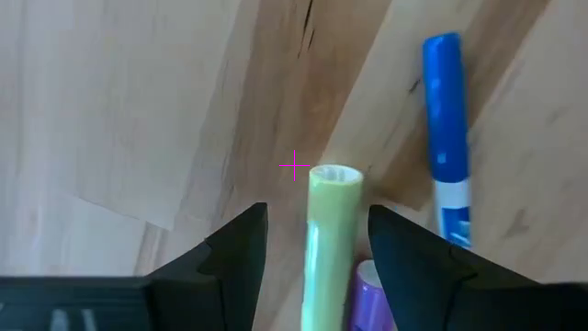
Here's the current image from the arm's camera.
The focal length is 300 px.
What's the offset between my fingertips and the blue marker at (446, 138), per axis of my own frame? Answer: 3.7 centimeters right, then 3.3 centimeters up, then 0.6 centimeters back.
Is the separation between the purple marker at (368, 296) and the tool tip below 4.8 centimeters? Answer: Yes.
